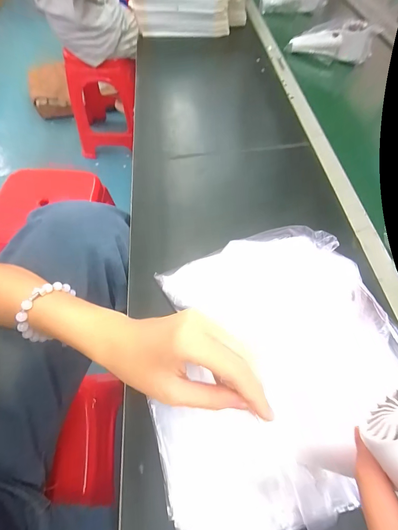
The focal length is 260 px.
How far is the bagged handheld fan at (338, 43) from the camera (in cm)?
60.6
